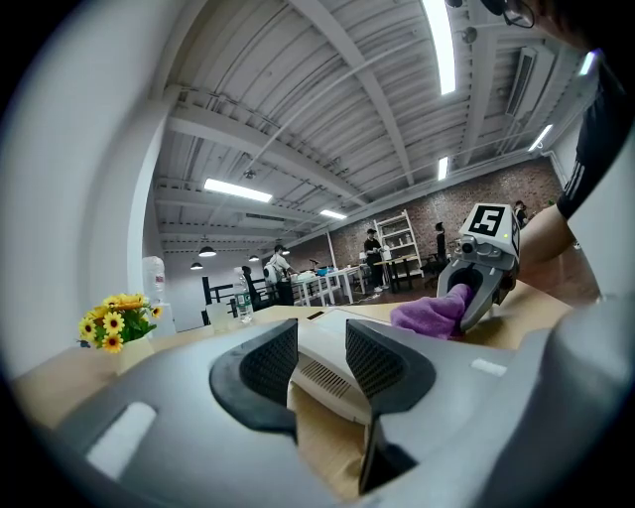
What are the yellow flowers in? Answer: The yellow flowers are in a white pot on the table.
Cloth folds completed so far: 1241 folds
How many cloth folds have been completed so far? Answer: 1241 folds
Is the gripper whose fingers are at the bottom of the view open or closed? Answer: Open
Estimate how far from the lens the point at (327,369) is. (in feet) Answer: 0.4
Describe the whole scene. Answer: A fisheye view looks past a gripper's dark, textured fingers onto a wooden table in a large room with a white beamed ceiling and a brick wall. Another hand-held gripper with a black-and-white marker is at a purple cloth on the right, and yellow flowers stand on the left. A few people are around tables and shelves in the background.
